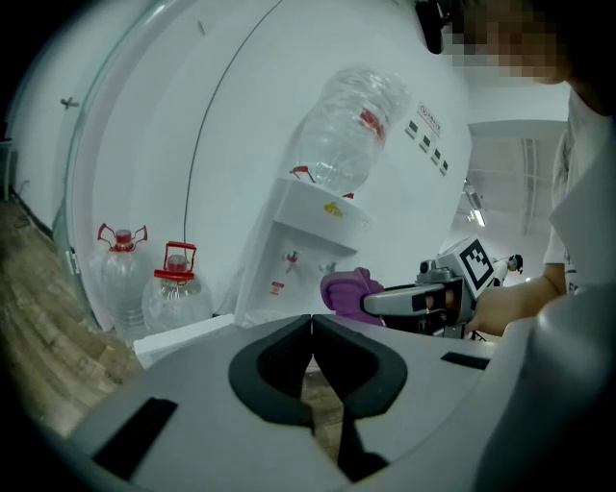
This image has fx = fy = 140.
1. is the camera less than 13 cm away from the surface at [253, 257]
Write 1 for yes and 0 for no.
0
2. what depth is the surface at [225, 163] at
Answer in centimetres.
The surface at [225, 163] has a depth from the camera of 45.2 cm.
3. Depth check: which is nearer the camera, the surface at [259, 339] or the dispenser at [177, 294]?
Of the surface at [259, 339] and the dispenser at [177, 294], nearest the camera position is the surface at [259, 339].
